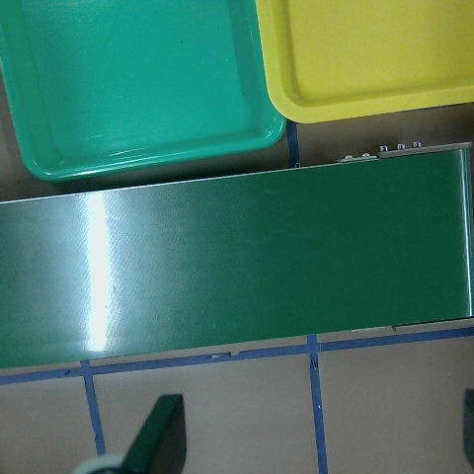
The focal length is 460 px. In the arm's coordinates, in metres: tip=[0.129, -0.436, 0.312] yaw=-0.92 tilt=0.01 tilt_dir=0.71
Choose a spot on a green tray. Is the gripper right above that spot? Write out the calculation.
Green tray: at (119, 84)
Where the gripper would land: (302, 275)
Error right in the picture ≈ -0.171 m
Error up in the picture ≈ 0.180 m
Picture right, in the arm's axes = (cos(yaw), sin(yaw)) = (cos(-0.92), sin(-0.92)) = (0.606, -0.796)
Picture up, in the arm's axes = (-sin(yaw), cos(yaw)) = (0.796, 0.606)
Move = error right × picture right + error up × picture up = -0.171 × (0.606, -0.796) + 0.180 × (0.796, 0.606) = (0.040, 0.245) m
New position = tip + move = (0.129, -0.436) + (0.040, 0.245) = (0.169, -0.191) m
Length of the move = √(0.040² + 0.245²) = 0.248 m
Lined up (within 0.02 m)? 0.248 ≥ 0.02, so no
